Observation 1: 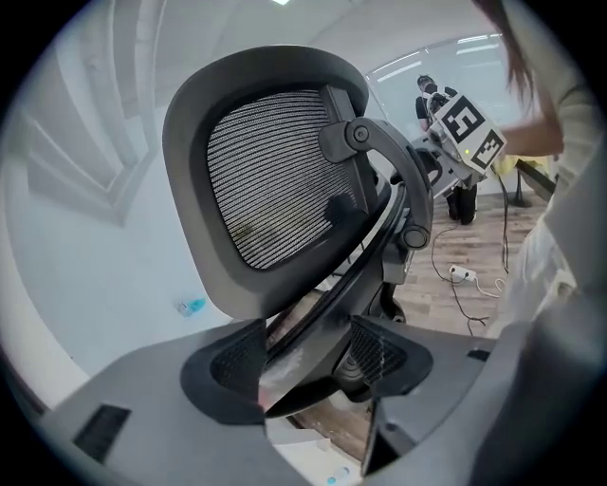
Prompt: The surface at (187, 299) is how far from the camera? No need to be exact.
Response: roughly 87 cm

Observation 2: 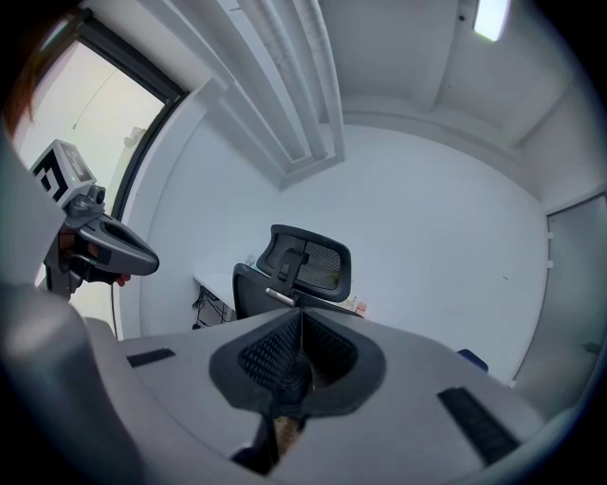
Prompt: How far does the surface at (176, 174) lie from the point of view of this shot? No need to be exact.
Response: roughly 52 cm

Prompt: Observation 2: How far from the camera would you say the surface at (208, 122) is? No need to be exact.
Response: roughly 56 cm

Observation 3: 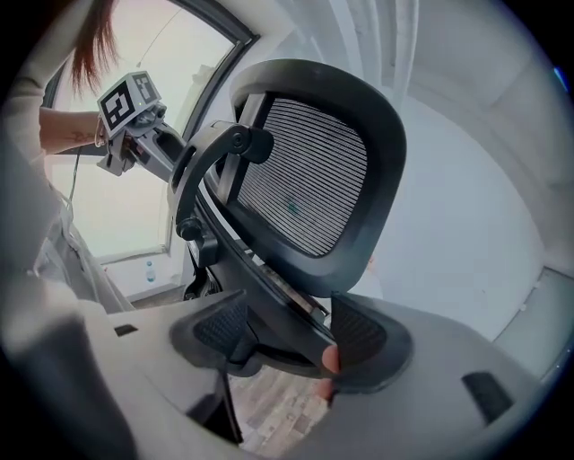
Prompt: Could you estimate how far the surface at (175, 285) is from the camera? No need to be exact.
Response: roughly 78 cm

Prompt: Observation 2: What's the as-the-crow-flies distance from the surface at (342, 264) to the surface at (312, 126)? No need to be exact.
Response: roughly 102 cm

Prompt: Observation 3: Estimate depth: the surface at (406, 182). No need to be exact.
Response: roughly 92 cm

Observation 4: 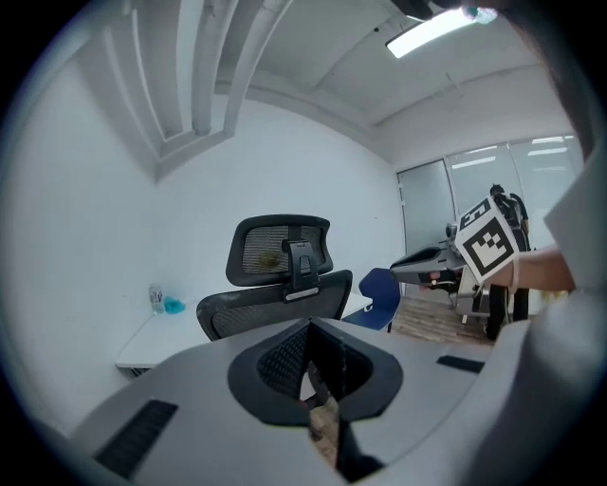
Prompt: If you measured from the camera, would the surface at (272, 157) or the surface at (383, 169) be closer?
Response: the surface at (272, 157)

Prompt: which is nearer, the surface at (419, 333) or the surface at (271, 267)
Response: the surface at (271, 267)

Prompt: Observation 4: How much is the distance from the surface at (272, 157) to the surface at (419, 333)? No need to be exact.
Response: roughly 244 cm

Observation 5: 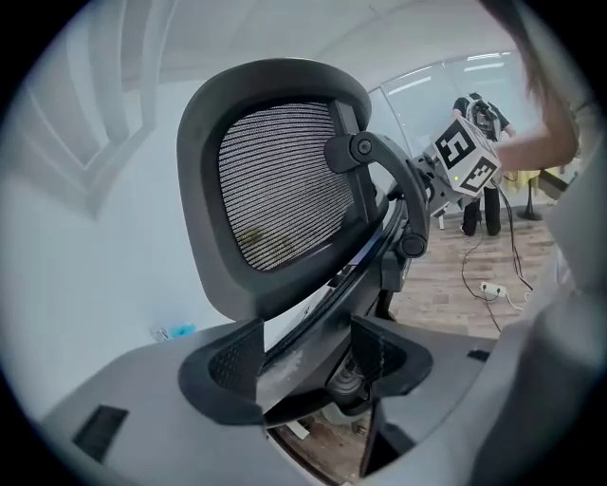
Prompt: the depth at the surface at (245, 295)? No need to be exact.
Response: roughly 9 cm

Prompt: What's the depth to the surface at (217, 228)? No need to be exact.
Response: roughly 9 cm

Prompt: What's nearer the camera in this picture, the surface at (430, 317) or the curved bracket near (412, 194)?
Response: the curved bracket near (412, 194)

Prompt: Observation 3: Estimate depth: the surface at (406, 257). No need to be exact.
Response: roughly 96 cm

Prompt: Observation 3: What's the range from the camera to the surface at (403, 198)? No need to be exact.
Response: roughly 95 cm

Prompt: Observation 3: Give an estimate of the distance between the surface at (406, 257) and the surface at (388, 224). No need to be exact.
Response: roughly 35 cm

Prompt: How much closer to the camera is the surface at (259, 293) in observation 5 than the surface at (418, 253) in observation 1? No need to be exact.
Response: 116 cm

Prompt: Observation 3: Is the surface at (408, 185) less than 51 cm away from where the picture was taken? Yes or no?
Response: no

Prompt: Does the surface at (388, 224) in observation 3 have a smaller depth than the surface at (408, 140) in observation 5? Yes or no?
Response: yes

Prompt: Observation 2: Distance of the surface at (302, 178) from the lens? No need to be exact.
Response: roughly 128 cm

